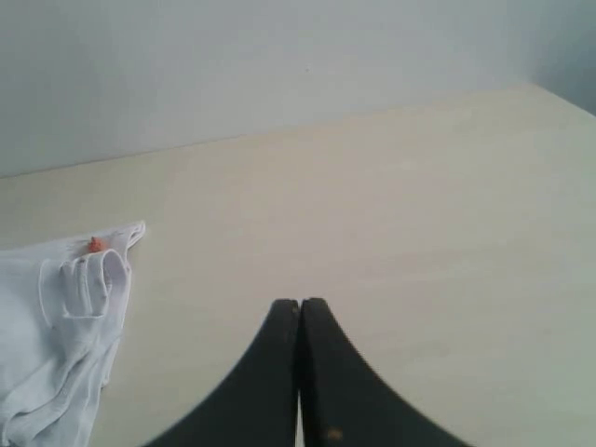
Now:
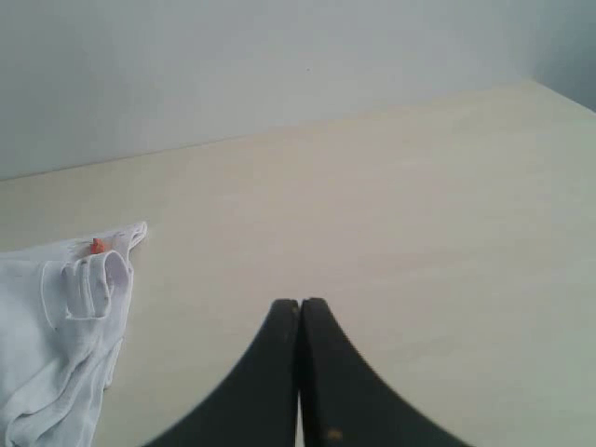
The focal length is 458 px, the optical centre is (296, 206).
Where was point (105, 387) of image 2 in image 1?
[103, 386]
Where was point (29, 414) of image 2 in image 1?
[26, 413]
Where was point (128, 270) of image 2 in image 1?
[126, 269]
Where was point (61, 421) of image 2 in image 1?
[58, 420]
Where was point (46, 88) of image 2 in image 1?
[44, 86]
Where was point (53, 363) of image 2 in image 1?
[50, 362]
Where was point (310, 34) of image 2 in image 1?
[310, 35]
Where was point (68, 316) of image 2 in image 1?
[65, 314]
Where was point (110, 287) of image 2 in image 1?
[108, 286]
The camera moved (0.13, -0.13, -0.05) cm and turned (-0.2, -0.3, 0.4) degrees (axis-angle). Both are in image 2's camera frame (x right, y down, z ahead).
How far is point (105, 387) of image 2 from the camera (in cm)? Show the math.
Same point in image 1: (103, 386)
Lens distortion: small
Corrected for the turn = (103, 386) rotated by (0.2, 0.3, -0.4) degrees = (107, 385)
Shift in x = 107 - 105 = 2 px, too small to triangulate
Depth by eye ~ 33.5 cm
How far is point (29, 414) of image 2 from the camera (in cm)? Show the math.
Same point in image 1: (26, 413)
Lens distortion: small
Corrected for the turn = (26, 413) rotated by (0.2, 0.3, -0.4) degrees = (31, 412)
Shift in x = 31 - 29 = 2 px, too small to triangulate
Depth by eye ~ 31.3 cm
